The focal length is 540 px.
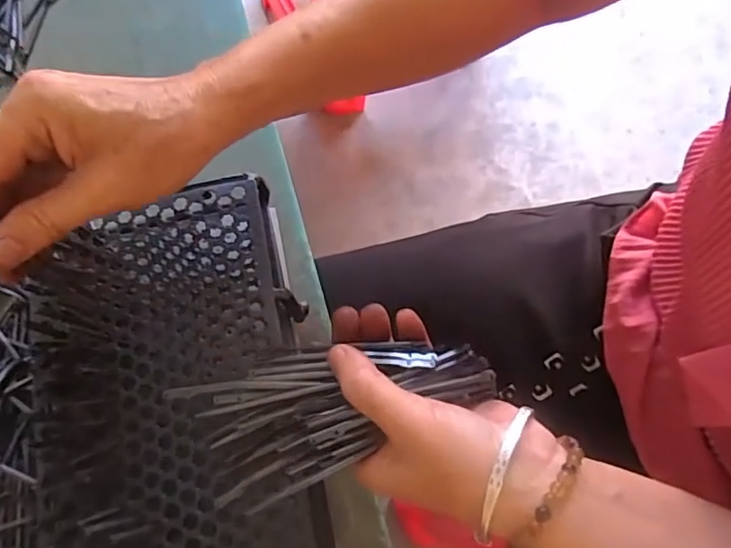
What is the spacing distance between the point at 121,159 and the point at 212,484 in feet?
0.552

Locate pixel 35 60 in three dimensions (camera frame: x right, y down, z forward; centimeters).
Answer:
(-28.8, -18.7, 45.6)

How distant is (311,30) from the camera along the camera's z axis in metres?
0.264

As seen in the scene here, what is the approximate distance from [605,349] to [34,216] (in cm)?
35.0

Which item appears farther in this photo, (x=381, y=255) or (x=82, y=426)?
(x=381, y=255)

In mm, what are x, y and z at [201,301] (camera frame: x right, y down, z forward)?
(-90, 15, 292)

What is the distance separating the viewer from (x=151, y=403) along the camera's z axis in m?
0.291

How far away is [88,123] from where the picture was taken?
0.715ft

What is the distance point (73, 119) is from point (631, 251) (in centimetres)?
34.7

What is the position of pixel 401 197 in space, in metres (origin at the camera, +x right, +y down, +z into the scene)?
(0.070, -0.153, 1.085)

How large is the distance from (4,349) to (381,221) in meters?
0.774

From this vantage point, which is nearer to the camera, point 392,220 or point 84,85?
point 84,85

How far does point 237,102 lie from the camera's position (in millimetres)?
252

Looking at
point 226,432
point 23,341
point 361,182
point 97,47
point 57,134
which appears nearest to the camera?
point 57,134

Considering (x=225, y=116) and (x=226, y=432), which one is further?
(x=226, y=432)

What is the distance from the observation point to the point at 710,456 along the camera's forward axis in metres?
0.321

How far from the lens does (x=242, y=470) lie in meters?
0.272

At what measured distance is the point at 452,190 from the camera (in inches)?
43.21

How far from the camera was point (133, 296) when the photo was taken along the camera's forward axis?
303 millimetres

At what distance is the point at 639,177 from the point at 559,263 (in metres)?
0.825

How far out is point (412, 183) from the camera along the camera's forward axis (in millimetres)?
1093

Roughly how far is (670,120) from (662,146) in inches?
2.44

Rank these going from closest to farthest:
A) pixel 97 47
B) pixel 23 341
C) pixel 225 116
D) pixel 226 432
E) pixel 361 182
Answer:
pixel 225 116
pixel 226 432
pixel 23 341
pixel 97 47
pixel 361 182
